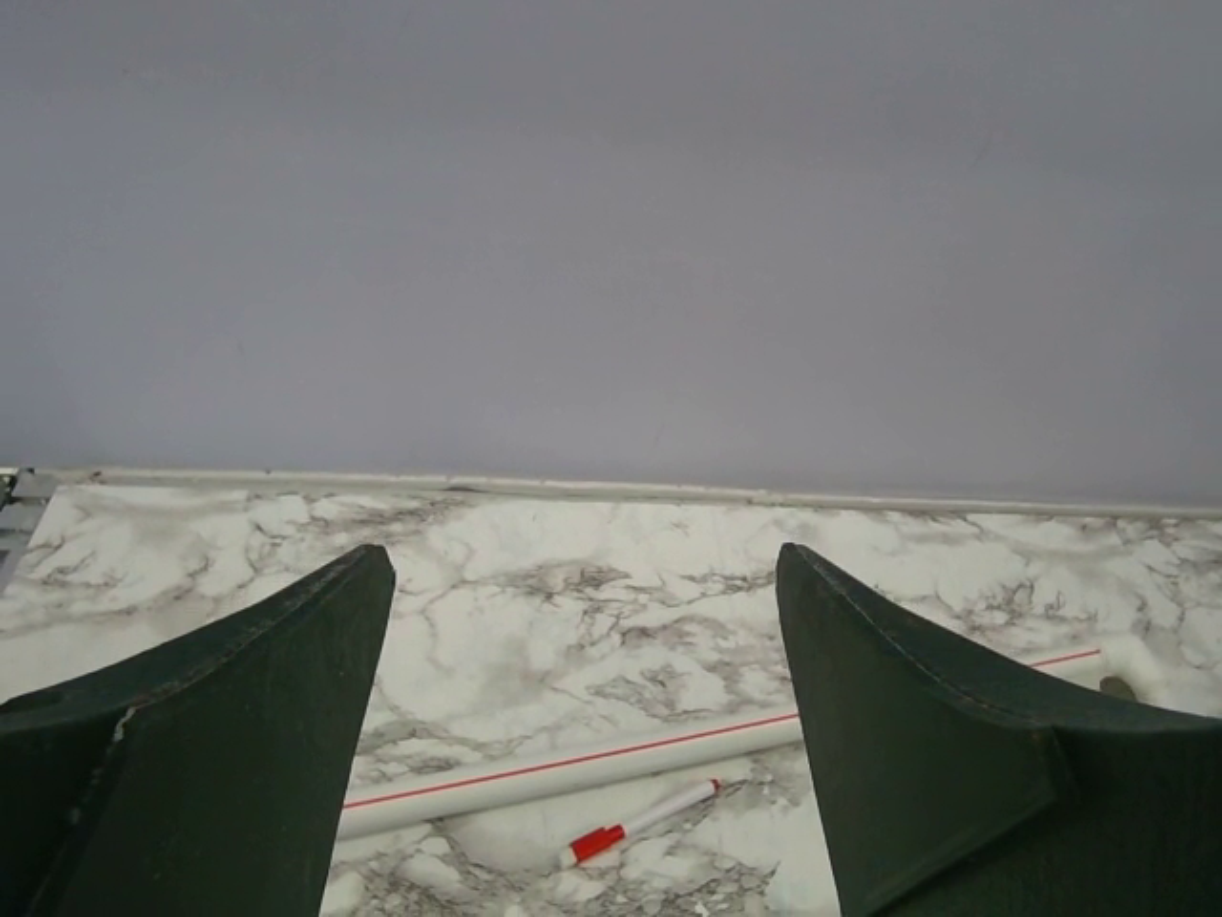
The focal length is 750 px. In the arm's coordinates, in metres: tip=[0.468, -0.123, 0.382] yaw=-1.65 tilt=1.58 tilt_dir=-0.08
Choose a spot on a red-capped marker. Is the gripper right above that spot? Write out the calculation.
Red-capped marker: pixel (608, 835)
Going straight down, the gripper lands at: (508, 913)
Gap right in the picture: about 0.056 m
Gap up in the picture: about 0.042 m
Picture right, in the arm's axes = (cos(yaw), sin(yaw)) = (cos(-1.65), sin(-1.65)) = (-0.079, -0.997)
Picture up, in the arm's axes = (-sin(yaw), cos(yaw)) = (0.997, -0.079)
Move = gap right * picture right + gap up * picture up = 0.056 * (-0.079, -0.997) + 0.042 * (0.997, -0.079) = (0.037, -0.059) m
New position = tip + move = (0.468, -0.123) + (0.037, -0.059) = (0.505, -0.182) m
Length of the move = sqrt(0.037^2 + (-0.059)^2) = 0.070 m
Lined up (within 0.02 m)? 0.070 >= 0.02, so no
